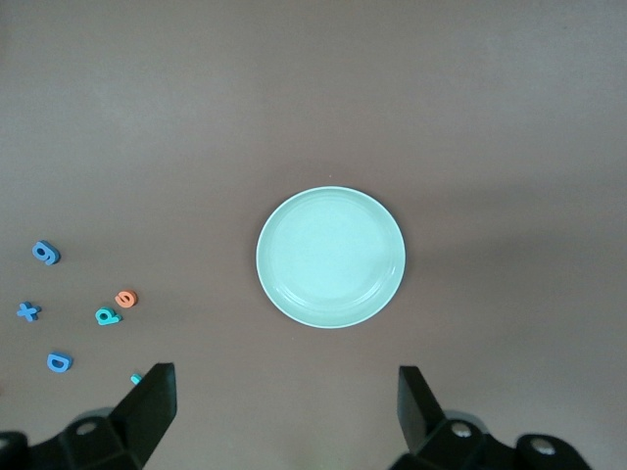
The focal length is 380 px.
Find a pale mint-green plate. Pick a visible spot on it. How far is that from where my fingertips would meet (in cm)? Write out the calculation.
Where the fingertips would meet: pixel (290, 374), depth ≈ 16.4 cm
Pale mint-green plate: pixel (329, 247), depth ≈ 52.2 cm
Ahead = object depth − fingertip depth = 52.2 − 16.4 = 35.8 cm
Right of the fingertips ≈ 3.0 cm
Down from the fingertips ≈ -4.5 cm
Distance = √(ahead² + right² + down²) = √(35.8² + 3.0² + (-4.5)²) = 36.2 cm
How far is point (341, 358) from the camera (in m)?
0.571
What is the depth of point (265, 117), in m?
0.481
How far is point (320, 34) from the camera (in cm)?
45.5
